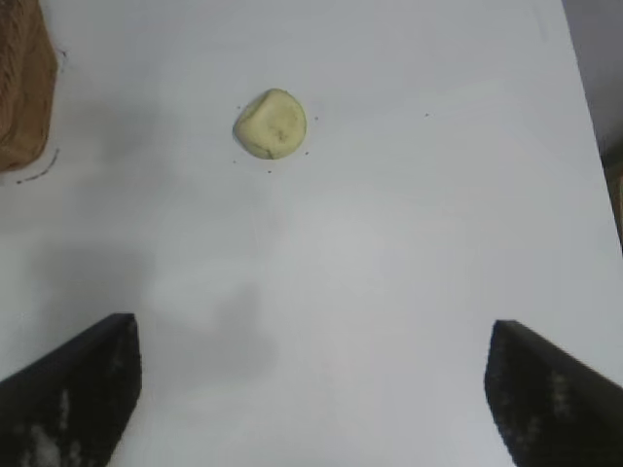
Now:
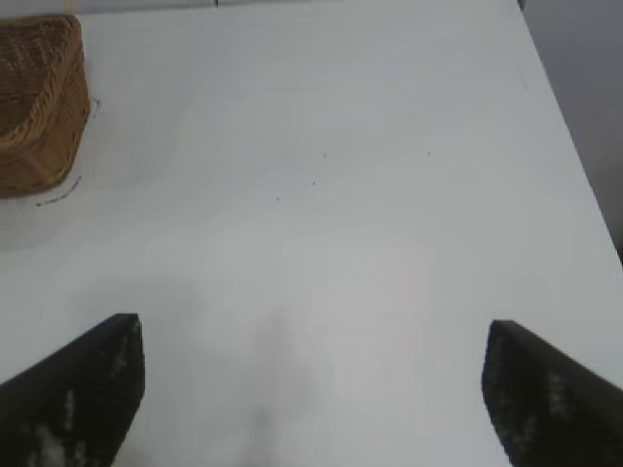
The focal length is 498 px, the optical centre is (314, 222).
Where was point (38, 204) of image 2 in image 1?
[18, 182]
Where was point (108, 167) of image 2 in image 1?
[87, 137]
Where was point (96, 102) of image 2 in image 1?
[63, 54]
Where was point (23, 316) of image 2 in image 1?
[24, 312]
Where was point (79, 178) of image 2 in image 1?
[57, 151]
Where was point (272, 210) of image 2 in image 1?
[263, 191]
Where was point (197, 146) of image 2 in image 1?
[179, 110]
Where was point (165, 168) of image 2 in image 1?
[148, 139]
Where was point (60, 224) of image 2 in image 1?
[46, 207]
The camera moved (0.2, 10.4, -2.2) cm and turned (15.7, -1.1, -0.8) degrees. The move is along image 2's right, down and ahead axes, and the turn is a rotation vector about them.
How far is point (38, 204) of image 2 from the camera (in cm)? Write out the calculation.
Match in image 1: (18, 182)
Lens distortion: small
Without the rotation = (18, 182) rotated by (-15.7, 1.1, 0.8) degrees = (26, 315)
Disparity in y = 315 - 204 = 111 px
Pixels from centre = 315 - 222 = 93 px
Depth = (focal length * move down - pixels from centre * move ahead) / disparity = (498 * 10.4 - 93 * (-2.2)) / 111 = (5179.2 - (-204.6)) / 111 = 5383.8 / 111 = 48.5 cm
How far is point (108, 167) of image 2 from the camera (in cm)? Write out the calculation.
Match in image 1: (87, 137)
Lens distortion: small
Without the rotation = (87, 137) rotated by (-15.7, 1.1, 0.8) degrees = (101, 272)
Disparity in y = 272 - 167 = 105 px
Pixels from centre = 272 - 222 = 50 px
Depth = (focal length * move down - pixels from centre * move ahead) / disparity = (498 * 10.4 - 50 * (-2.2)) / 105 = (5179.2 - (-110)) / 105 = 5289.2 / 105 = 50.4 cm
